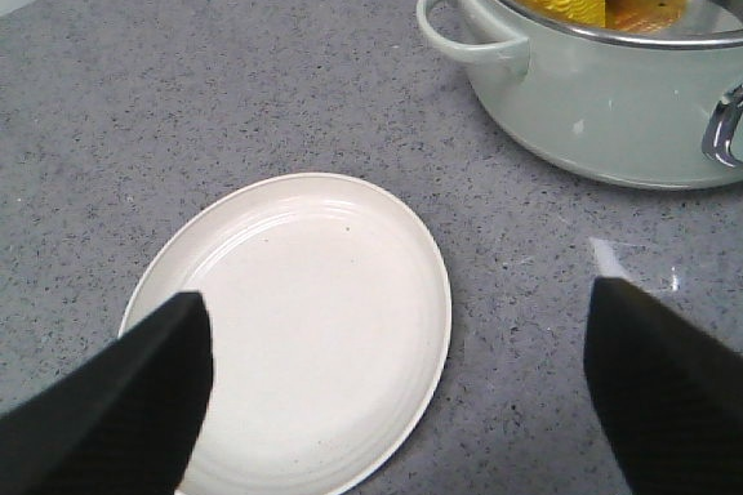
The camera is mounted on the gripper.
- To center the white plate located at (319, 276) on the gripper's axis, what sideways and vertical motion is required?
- Left: 44 millimetres / down: 137 millimetres.
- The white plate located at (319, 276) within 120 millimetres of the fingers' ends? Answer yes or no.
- No.
